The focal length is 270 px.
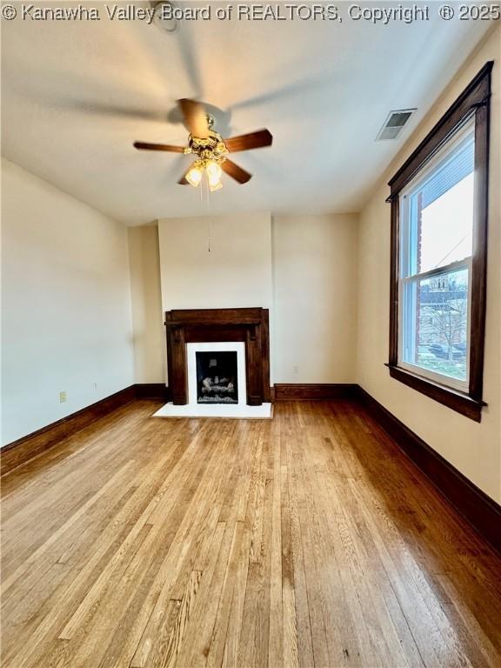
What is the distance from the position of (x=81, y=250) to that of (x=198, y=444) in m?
2.73

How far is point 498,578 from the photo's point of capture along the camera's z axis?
1.29 m

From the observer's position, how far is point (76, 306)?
3.28 m

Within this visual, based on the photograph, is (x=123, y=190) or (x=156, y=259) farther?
(x=156, y=259)

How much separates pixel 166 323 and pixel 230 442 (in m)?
1.98

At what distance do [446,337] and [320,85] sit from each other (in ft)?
6.30

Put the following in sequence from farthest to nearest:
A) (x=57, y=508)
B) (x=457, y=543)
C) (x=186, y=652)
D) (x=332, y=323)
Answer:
1. (x=332, y=323)
2. (x=57, y=508)
3. (x=457, y=543)
4. (x=186, y=652)

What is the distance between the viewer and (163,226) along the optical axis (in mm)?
4102

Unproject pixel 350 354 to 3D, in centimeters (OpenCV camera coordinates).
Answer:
(152, 31, 420)

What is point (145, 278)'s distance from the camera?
4.42 m

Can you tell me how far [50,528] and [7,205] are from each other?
2.67 metres

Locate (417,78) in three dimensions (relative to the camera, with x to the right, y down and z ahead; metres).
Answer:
(1.06, -1.61, 1.73)

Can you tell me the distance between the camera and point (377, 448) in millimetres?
2596

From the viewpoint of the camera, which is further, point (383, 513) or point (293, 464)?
point (293, 464)

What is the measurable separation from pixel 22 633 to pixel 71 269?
10.2 feet

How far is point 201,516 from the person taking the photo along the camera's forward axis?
1747mm

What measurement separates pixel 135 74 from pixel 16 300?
6.97 feet

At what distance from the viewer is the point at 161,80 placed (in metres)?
1.67

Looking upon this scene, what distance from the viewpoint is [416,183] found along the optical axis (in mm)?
2393

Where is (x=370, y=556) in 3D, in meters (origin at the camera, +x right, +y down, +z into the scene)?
(0.62, 1.16, 1.43)

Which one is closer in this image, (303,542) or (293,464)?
(303,542)

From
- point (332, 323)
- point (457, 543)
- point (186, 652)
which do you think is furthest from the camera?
point (332, 323)

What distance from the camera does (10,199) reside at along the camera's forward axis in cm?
250
